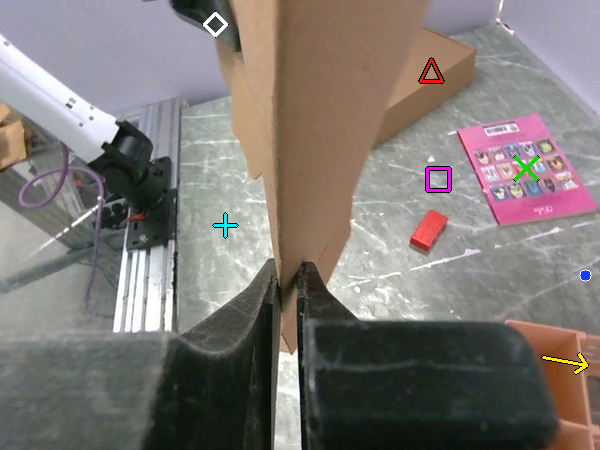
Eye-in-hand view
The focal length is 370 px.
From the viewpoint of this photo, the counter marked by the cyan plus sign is 60.2 cm away.
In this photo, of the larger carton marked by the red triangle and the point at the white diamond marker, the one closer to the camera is the point at the white diamond marker.
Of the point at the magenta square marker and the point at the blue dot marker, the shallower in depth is the point at the blue dot marker.
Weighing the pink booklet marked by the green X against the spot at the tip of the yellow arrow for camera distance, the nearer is the spot at the tip of the yellow arrow.
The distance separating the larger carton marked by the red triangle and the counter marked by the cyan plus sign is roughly 44.1 cm.
